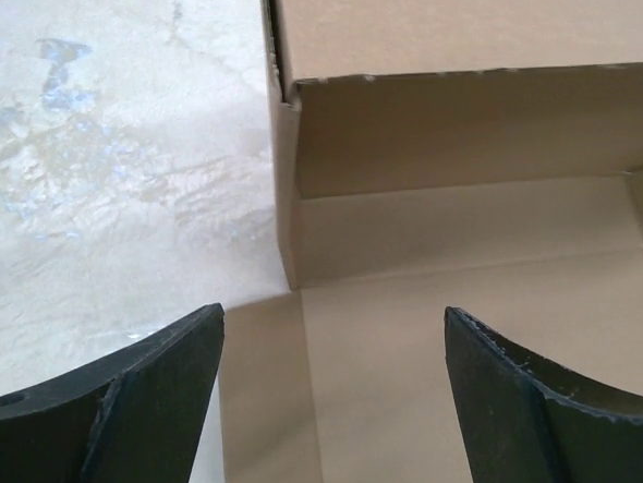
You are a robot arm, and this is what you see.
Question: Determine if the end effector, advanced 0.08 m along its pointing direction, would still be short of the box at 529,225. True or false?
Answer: True.

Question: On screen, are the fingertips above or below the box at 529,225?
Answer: Below.

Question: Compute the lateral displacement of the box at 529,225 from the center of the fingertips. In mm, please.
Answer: 132 mm right.

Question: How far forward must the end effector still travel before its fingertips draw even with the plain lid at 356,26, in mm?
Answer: About 25 mm.

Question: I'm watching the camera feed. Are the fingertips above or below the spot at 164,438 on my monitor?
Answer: Above.

